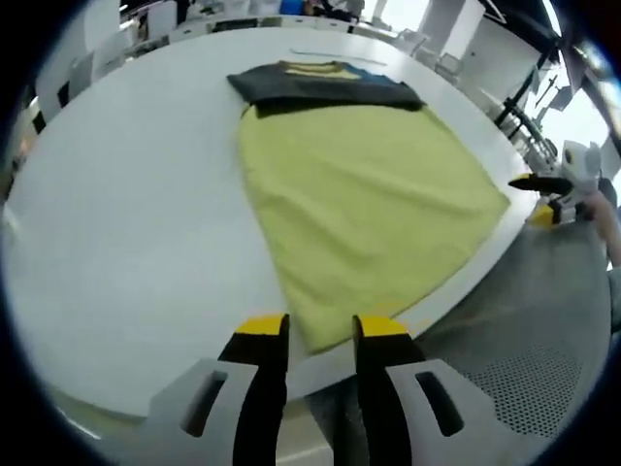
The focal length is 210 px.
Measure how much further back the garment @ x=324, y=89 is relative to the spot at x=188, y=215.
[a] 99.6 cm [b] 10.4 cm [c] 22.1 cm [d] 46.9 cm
b
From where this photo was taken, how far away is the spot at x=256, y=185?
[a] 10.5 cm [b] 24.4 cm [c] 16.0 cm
c
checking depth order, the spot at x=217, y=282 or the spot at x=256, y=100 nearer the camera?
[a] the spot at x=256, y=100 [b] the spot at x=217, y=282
b
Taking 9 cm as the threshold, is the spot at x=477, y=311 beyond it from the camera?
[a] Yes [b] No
a
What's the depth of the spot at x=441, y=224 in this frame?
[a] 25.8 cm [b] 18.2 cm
b
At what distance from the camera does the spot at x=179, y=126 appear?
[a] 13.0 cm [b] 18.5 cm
b
